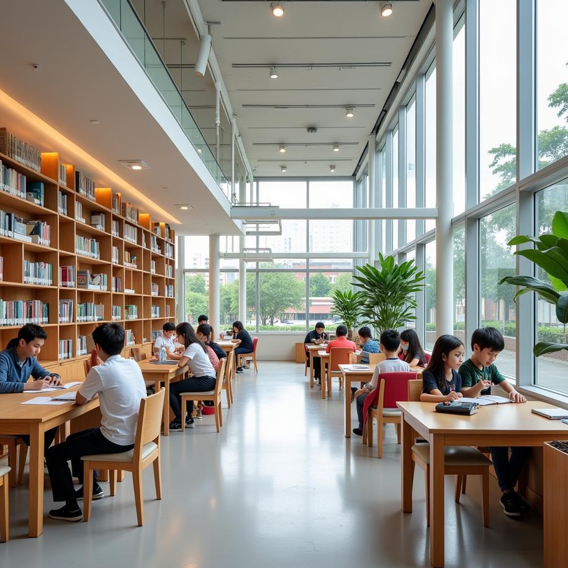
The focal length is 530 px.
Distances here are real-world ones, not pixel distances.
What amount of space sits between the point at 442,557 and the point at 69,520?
7.46 feet

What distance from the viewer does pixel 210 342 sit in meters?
7.94

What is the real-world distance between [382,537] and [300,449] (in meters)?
2.05

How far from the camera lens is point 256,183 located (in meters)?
15.6

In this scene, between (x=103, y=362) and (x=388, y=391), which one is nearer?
(x=103, y=362)

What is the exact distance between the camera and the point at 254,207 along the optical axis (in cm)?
963

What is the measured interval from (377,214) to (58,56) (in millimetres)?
5480

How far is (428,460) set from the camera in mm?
3189

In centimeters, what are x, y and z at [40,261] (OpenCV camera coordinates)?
(-284, -26, 612)

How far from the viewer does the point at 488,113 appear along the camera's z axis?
5.93m

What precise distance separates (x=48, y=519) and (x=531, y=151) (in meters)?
4.78

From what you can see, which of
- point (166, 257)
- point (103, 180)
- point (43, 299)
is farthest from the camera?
point (166, 257)

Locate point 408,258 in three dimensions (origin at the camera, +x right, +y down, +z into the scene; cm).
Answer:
(231, -47, 984)

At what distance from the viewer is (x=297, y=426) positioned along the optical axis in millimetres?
6188

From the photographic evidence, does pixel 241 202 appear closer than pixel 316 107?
No

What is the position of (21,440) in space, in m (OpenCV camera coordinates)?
(-1.93, 1.15, 3.84)

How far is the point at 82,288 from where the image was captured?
6.77 metres

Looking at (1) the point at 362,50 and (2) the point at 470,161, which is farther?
(1) the point at 362,50

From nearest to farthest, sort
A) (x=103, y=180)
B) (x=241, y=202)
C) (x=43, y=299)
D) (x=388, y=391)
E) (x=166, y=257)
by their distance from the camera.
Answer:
(x=388, y=391)
(x=43, y=299)
(x=103, y=180)
(x=166, y=257)
(x=241, y=202)

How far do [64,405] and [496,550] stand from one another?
2.77 m

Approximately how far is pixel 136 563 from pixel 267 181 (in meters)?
13.6

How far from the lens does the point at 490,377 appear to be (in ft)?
13.5

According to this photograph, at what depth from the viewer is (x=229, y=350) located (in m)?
10.1
